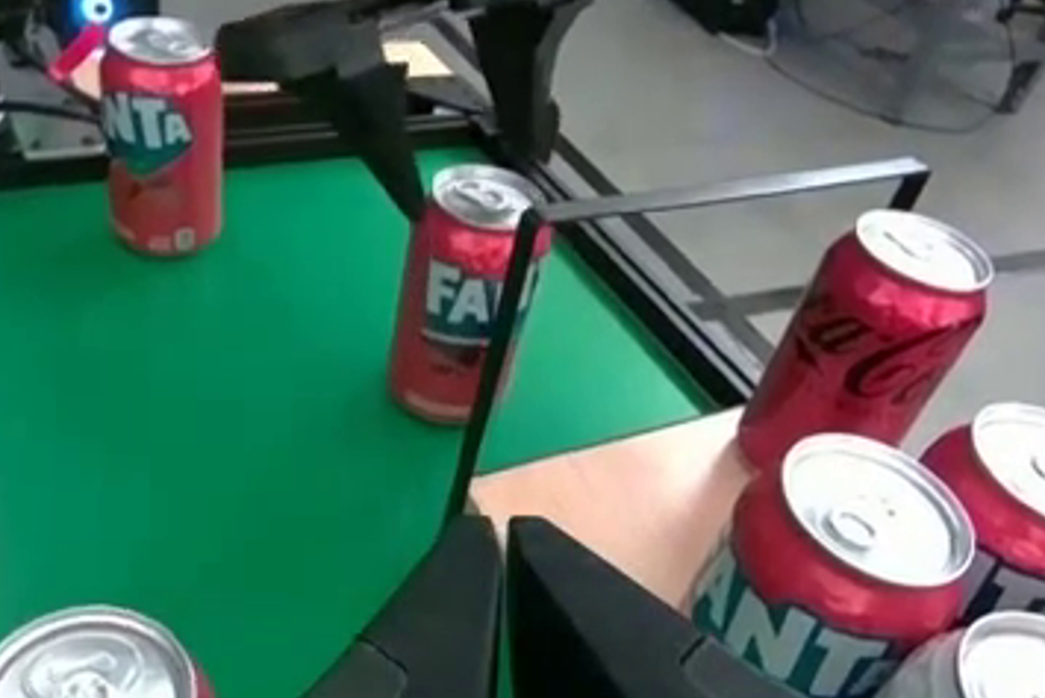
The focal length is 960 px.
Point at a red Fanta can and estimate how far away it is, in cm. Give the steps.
Pixel: (160, 80)
Endpoints: (161, 19), (161, 254)
Size in the image = 254 − 19 = 235 px
Physical size ≈ 12.8 cm
Depth = focal length × physical size / size in the image = 960 × 12.8 / 235 = 52.3 cm
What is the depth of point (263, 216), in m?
0.619
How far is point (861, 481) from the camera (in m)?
0.271
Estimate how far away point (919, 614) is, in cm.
25.0
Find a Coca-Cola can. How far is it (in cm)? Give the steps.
Pixel: (893, 304)
Endpoints: (792, 316), (934, 388)
Size in the image = √((934 − 792)² + (388 − 316)²) = 159 px
Physical size ≈ 6.2 cm
Depth = focal length × physical size / size in the image = 960 × 6.2 / 159 = 37.4 cm
